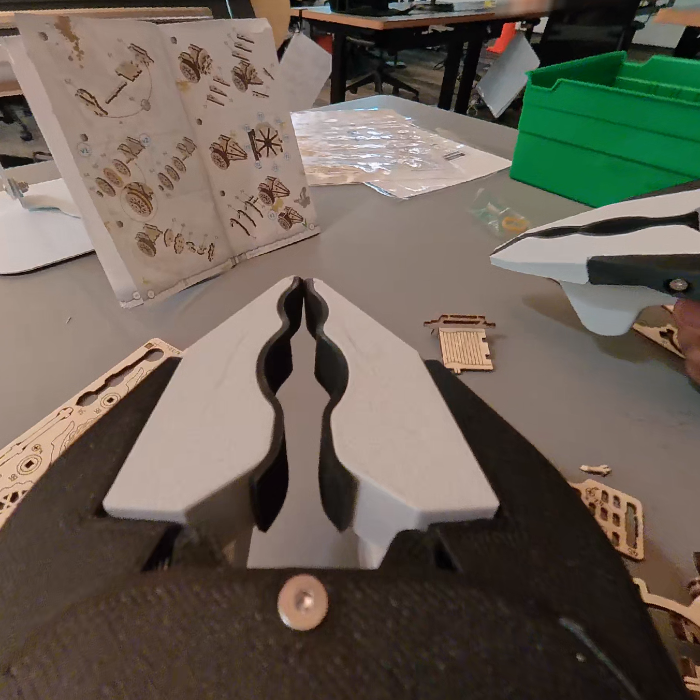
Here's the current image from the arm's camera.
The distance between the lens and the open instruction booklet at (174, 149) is 260 millimeters.
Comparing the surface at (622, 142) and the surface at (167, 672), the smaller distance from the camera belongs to the surface at (167, 672).
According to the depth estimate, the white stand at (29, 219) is 337 millimeters from the camera.
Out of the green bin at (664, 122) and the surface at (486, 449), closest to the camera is the surface at (486, 449).
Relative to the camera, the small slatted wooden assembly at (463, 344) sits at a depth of 258 millimeters.
